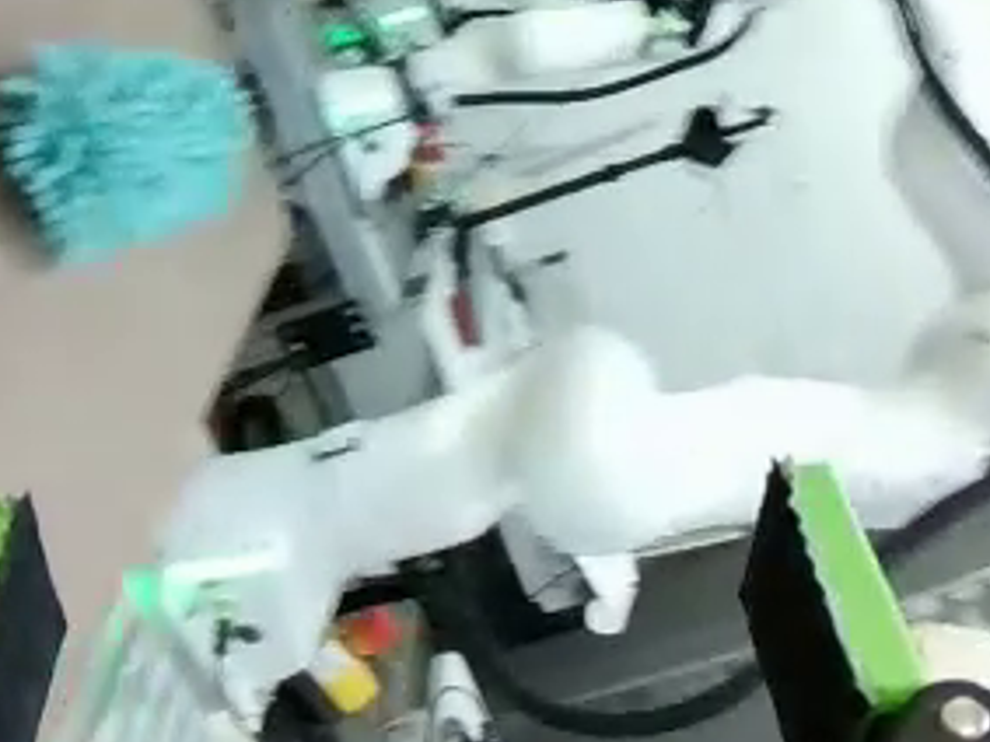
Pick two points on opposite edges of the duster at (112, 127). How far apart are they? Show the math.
Real size ≈ 11.7 cm
Opposite edges: (88, 43), (147, 244)
Apparent size = sqrt((147 - 88)^2 + (244 - 43)^2) = 209 px
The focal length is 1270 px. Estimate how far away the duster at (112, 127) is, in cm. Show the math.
Distance = focal length * real size / apparent size = 1270 * 11.7 / 209 = 71.1 cm
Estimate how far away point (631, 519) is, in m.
0.88
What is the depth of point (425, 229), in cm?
252.5
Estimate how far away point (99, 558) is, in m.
0.58
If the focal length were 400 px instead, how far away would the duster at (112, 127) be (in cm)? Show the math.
Distance = focal length * real size / apparent size = 400 * 11.7 / 209 = 22.4 cm
